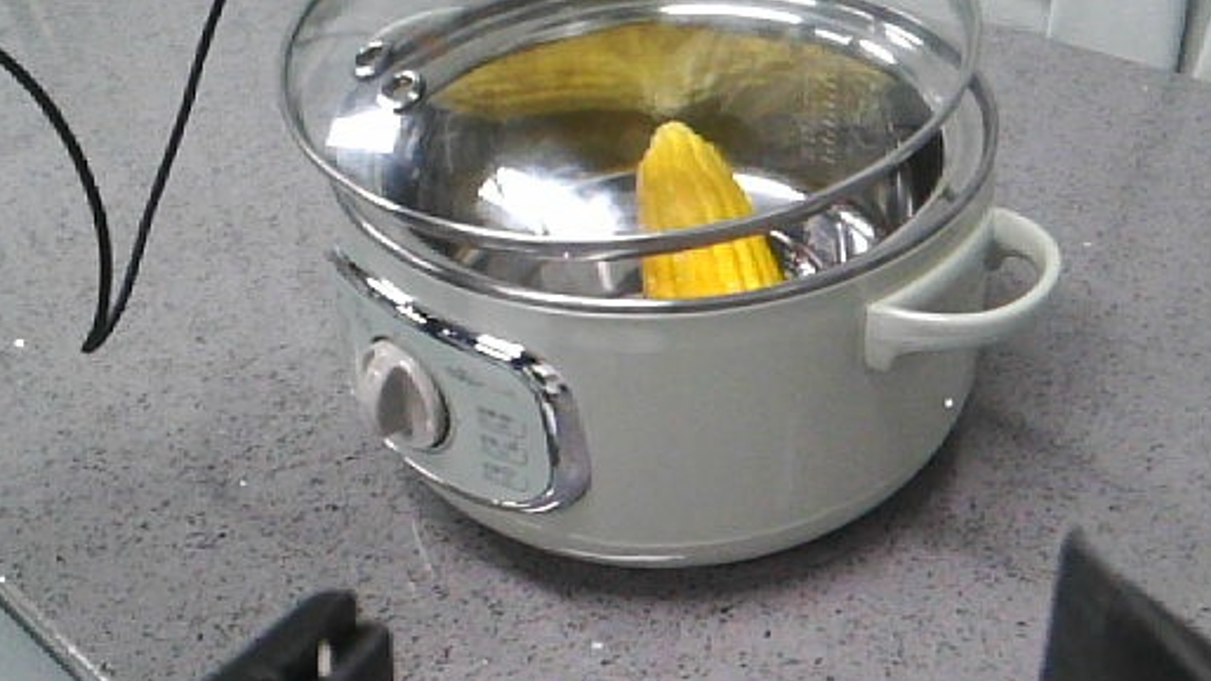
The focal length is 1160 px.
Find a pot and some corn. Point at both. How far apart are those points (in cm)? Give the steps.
Pot: pixel (609, 422), depth ≈ 35.4 cm
Corn: pixel (686, 184), depth ≈ 45.5 cm
Offset in the image plane ≈ 9.0 cm
Depth offset = 45.5 − 35.4 = 10.1 cm
Total distance = √(offset in the image plane² + depth offset²) = √(9.0² + 10.1²) = 13.5 cm
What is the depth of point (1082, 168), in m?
0.630
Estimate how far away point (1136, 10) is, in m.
0.699
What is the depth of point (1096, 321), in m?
0.531
